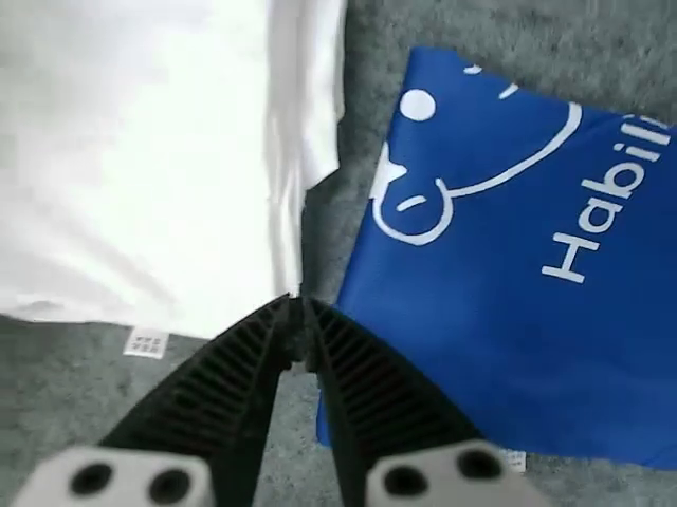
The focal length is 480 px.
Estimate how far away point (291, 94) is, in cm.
16.7
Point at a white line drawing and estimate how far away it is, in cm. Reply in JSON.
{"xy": [445, 218], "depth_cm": 17.4}
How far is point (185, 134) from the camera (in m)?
0.18
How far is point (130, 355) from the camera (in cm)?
20.6
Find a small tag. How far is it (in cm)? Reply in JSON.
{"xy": [146, 342], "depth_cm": 20.4}
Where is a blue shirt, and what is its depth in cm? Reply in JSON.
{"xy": [497, 350], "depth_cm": 19.2}
